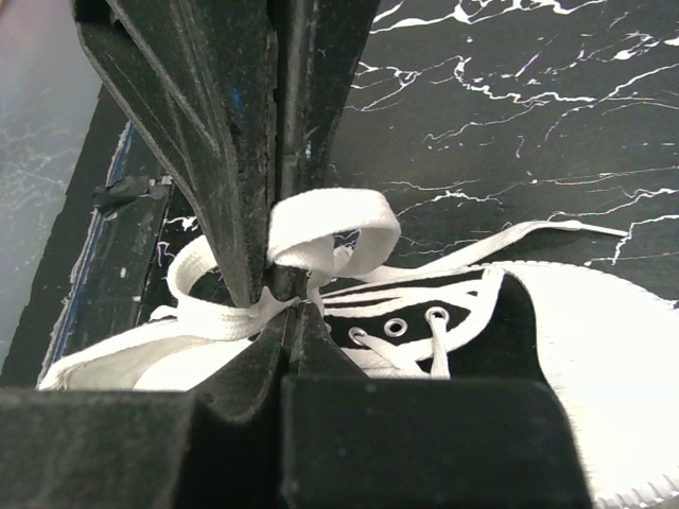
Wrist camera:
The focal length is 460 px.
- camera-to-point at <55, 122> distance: 44.3 cm
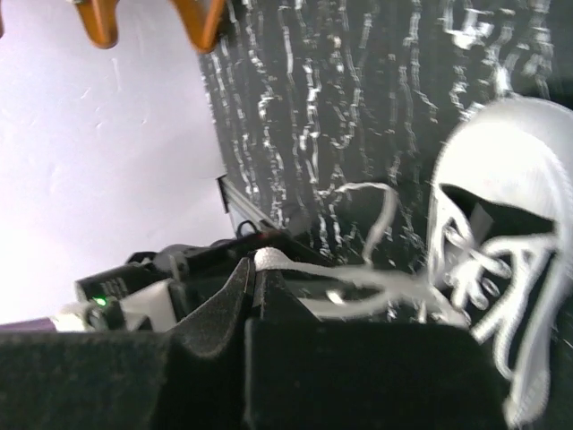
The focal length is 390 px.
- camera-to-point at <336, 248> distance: 50.0 cm
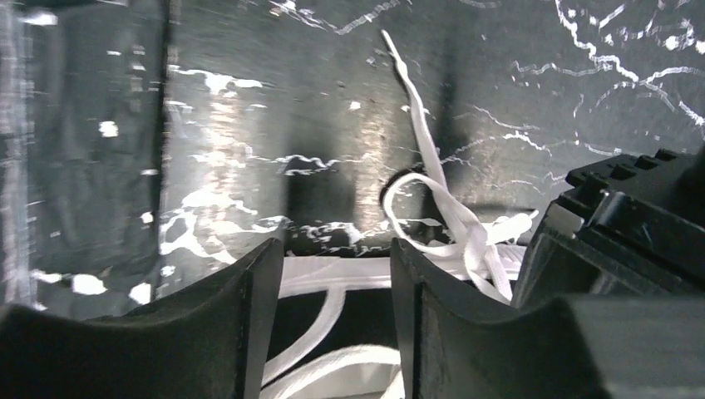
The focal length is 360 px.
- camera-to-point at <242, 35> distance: 18.4 cm
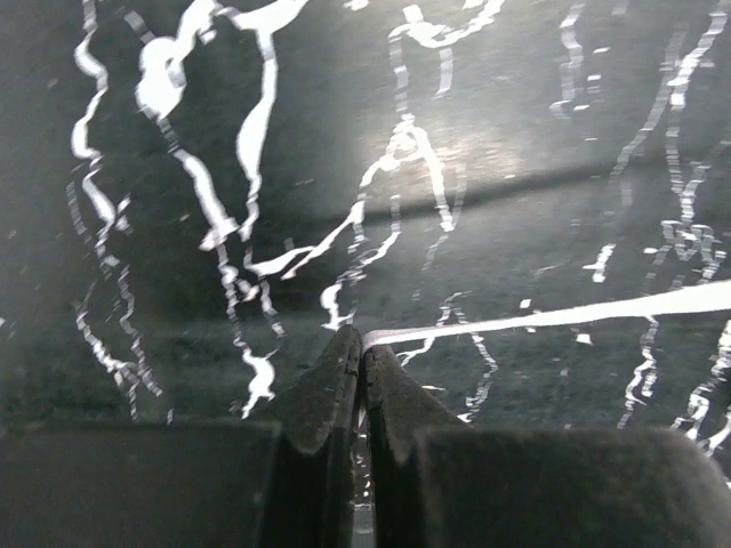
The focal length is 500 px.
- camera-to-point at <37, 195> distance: 14.7 cm
